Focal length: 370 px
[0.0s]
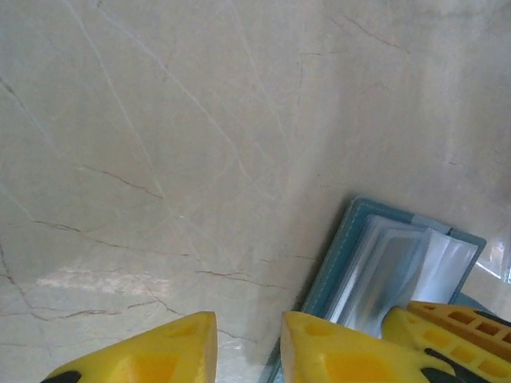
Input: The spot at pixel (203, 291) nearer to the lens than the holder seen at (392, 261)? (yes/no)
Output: Yes
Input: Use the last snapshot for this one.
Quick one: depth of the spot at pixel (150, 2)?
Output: Somewhere near 3.3 in.
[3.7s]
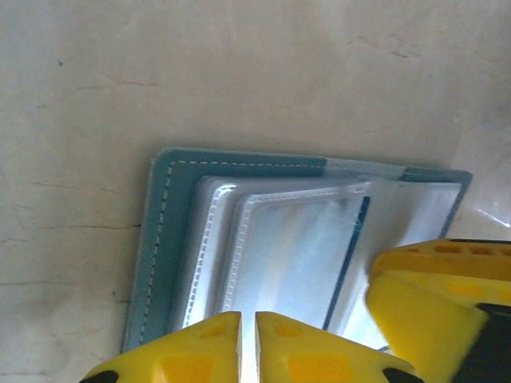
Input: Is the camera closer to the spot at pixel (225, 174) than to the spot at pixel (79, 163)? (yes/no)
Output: No
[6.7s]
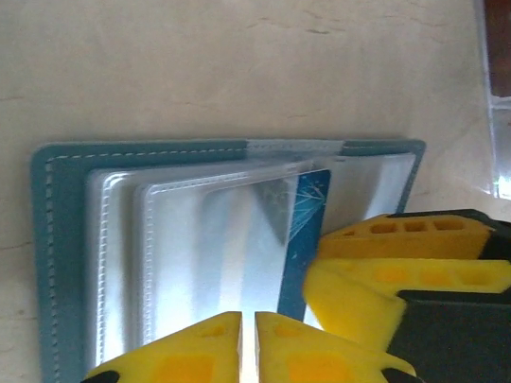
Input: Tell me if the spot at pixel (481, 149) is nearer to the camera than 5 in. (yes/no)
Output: No
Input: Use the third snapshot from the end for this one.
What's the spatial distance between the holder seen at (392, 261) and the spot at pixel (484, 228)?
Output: The distance is about 5.5 in.
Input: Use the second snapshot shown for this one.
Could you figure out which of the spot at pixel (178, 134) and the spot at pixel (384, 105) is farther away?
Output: The more distant is the spot at pixel (384, 105).
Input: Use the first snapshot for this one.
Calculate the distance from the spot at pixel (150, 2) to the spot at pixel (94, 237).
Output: Looks like 2.4 in.
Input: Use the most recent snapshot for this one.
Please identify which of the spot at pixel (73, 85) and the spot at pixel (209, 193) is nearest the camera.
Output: The spot at pixel (73, 85).
